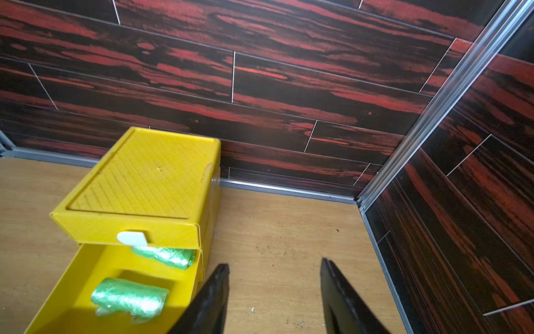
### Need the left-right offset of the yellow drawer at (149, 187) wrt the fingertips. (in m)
left 0.198

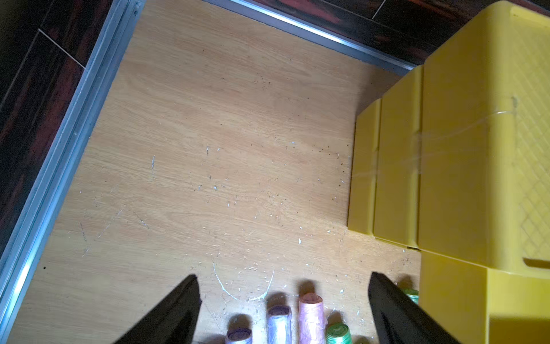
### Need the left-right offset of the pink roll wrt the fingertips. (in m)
right 0.045

